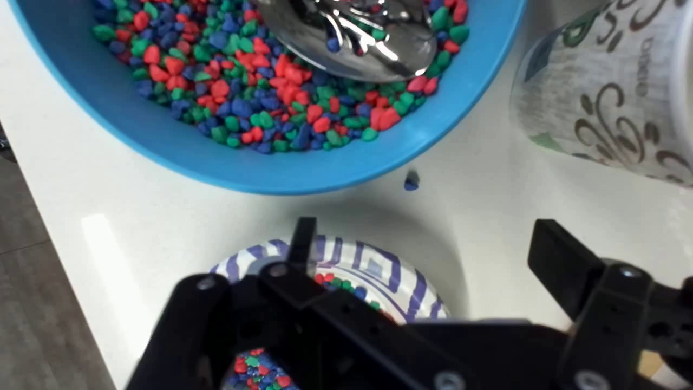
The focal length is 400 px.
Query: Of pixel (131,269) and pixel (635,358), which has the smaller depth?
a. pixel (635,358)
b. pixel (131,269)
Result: a.
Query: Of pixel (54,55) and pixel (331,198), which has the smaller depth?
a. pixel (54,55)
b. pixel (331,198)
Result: a.
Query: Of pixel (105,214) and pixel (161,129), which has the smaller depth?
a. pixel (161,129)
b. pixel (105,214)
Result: a.
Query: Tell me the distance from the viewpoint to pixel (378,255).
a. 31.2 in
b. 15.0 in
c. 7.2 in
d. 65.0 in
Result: c.
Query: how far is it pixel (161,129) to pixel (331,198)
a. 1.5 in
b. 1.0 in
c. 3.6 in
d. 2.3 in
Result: c.
